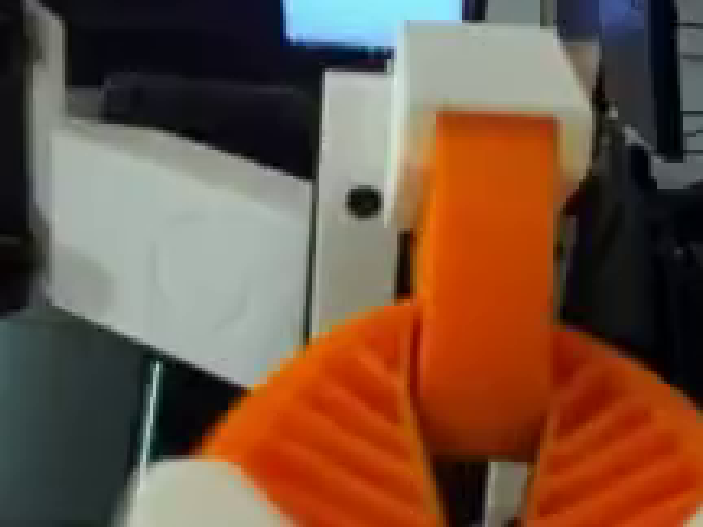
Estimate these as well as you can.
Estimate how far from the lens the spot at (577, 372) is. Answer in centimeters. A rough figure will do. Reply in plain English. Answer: The camera is 15 cm from the spot at (577, 372).
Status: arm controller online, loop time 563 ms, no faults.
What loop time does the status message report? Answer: The reported loop time is 563 ms.
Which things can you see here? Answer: I can see ridged orange parts, several white plastic-looking parts, a bright blue lit area and some dark items in the background.
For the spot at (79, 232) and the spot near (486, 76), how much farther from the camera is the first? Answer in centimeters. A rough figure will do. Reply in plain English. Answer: 9 cm farther.
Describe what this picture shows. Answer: It is a blurry close-up of orange and white plastic-looking parts, with ridges on the orange ones, in front of a dark, cluttered background.
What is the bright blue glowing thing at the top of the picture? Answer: Probably a lit screen
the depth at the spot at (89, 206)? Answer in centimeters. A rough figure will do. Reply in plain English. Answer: That's 33 cm.
